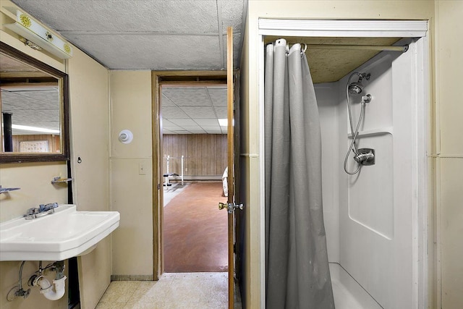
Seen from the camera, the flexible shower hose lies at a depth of 5.7 ft.
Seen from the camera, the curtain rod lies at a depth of 4.5 ft.
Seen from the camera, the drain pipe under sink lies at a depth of 4.6 ft.
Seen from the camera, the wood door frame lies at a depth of 6.9 ft.
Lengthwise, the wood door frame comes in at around 6.2 ft.
